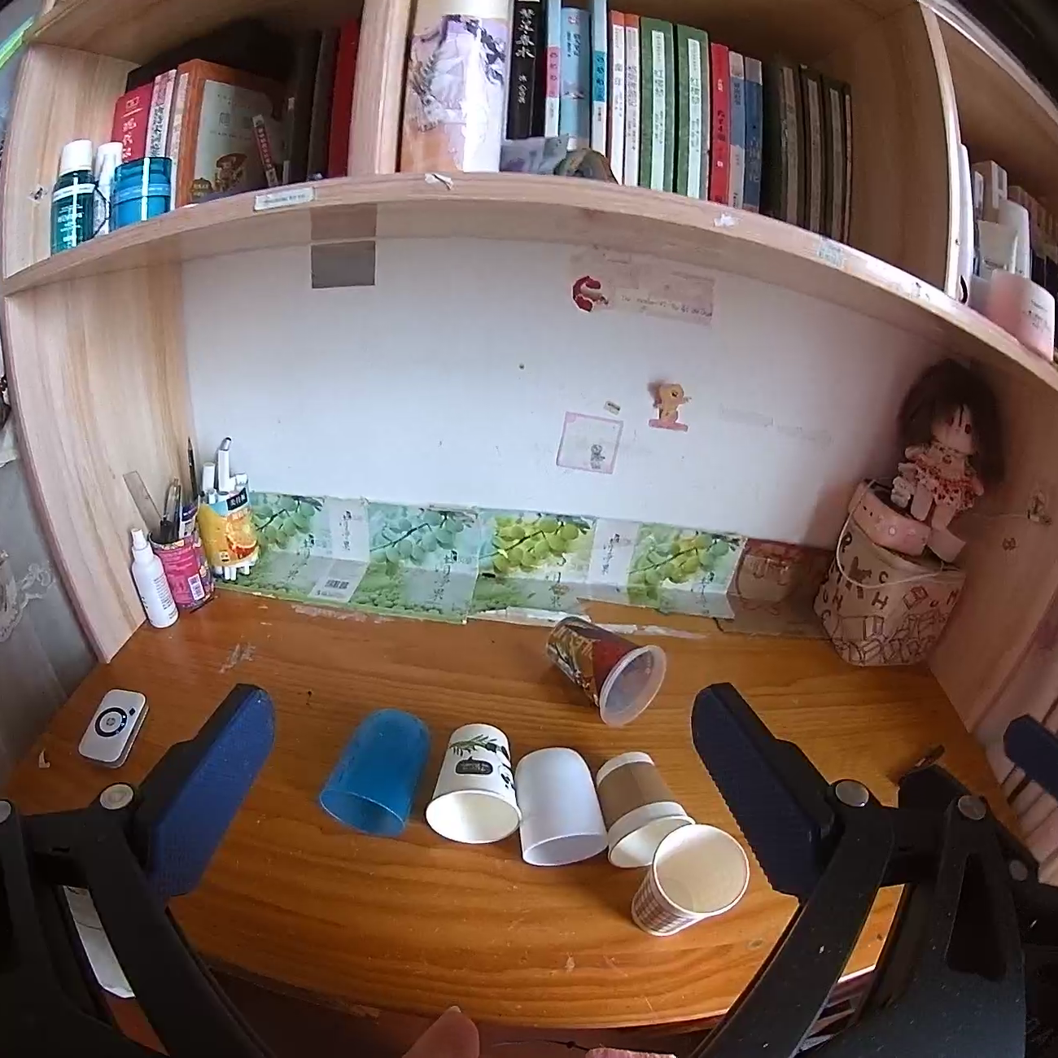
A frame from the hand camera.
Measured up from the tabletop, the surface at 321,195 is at 17 inches.
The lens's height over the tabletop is 15 inches.
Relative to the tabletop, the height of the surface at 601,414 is 9 inches.
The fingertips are 12 inches off the tabletop.
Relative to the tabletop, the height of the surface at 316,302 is 14 inches.
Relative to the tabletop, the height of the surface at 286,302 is 14 inches.
